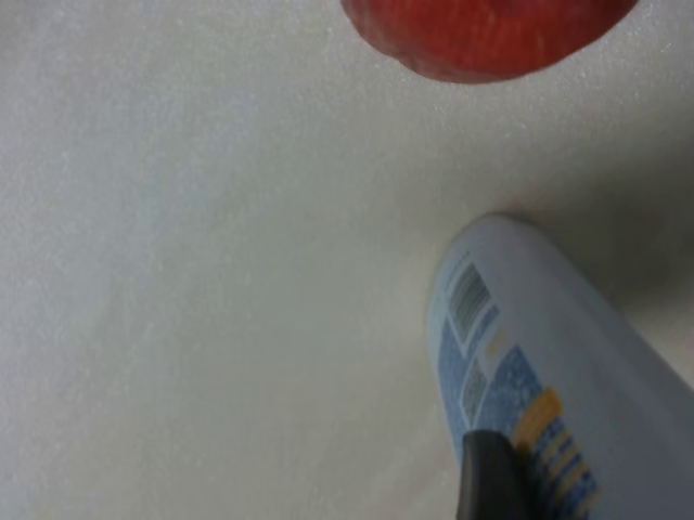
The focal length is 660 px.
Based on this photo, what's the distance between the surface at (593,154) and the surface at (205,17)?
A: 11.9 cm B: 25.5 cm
A: 11.9 cm

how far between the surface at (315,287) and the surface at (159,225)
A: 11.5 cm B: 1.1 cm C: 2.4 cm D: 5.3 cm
D: 5.3 cm

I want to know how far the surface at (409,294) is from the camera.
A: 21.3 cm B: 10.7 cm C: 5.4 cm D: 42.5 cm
A: 21.3 cm

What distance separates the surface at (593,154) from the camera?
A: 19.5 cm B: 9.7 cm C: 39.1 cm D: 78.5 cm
A: 19.5 cm

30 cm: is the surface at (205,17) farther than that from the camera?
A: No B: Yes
A: No

